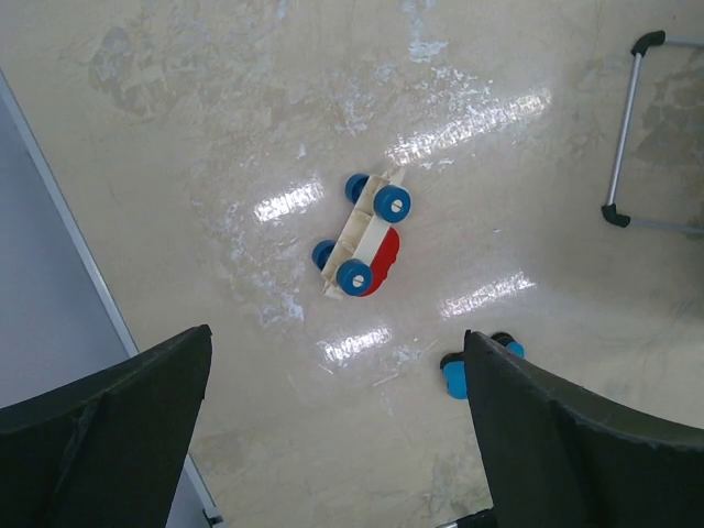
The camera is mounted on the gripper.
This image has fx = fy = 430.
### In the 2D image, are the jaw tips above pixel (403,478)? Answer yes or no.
Yes.

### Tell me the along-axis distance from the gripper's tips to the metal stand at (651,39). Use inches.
11.4 in.

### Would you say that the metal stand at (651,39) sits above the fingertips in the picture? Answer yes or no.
Yes.

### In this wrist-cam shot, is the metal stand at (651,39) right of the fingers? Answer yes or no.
Yes.

